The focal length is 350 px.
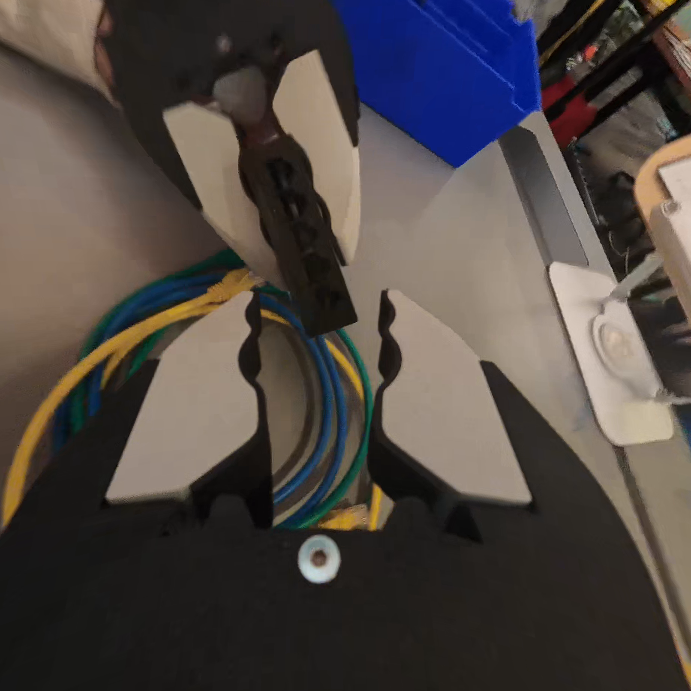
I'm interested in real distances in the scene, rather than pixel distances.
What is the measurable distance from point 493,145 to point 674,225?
0.863ft

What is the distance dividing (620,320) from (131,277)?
1.934ft

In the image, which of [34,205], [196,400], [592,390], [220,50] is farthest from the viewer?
[592,390]

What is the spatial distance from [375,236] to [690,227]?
284mm

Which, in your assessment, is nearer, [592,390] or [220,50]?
[220,50]

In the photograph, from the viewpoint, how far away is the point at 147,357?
0.655 feet

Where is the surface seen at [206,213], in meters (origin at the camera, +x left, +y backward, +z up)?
(0.064, -0.148, 0.061)

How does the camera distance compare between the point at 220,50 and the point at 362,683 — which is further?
the point at 220,50

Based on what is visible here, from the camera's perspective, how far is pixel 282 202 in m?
0.142

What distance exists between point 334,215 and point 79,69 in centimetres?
19.7

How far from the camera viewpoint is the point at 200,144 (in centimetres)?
13.7

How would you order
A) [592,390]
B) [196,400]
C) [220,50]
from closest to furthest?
[196,400] < [220,50] < [592,390]

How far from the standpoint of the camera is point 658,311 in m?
1.838

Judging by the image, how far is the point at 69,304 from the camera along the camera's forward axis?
0.604ft

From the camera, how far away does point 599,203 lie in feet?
7.858

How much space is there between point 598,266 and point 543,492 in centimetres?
60.1

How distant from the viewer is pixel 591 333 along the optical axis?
0.456 meters

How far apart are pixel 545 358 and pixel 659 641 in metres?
0.391

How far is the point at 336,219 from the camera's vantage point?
16.0cm

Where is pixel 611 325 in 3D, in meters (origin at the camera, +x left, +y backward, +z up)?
(-0.344, -0.477, 0.031)

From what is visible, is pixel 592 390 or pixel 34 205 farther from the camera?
pixel 592 390

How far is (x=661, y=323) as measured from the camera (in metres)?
1.818

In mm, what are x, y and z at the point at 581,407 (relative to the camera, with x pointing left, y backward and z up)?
(-254, -404, -63)
